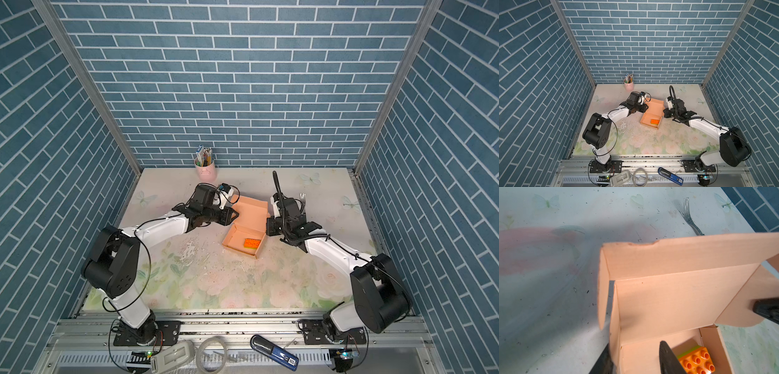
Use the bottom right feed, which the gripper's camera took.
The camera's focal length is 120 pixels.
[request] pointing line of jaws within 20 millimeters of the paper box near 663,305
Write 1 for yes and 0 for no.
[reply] 0
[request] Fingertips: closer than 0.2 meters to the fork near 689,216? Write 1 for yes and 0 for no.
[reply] 0
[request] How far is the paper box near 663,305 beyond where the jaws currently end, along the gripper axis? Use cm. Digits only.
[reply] 4
